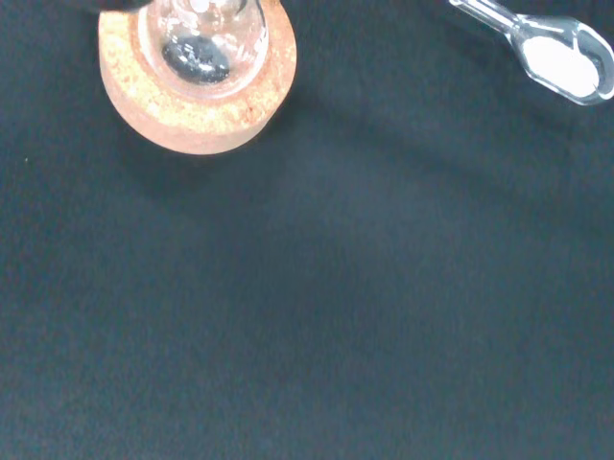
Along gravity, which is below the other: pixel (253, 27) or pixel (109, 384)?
It's pixel (109, 384).
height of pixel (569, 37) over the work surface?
Its height is 1.6 cm.
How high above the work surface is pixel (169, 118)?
It's 2.9 cm up.
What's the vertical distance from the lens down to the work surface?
It's 25.1 cm up.
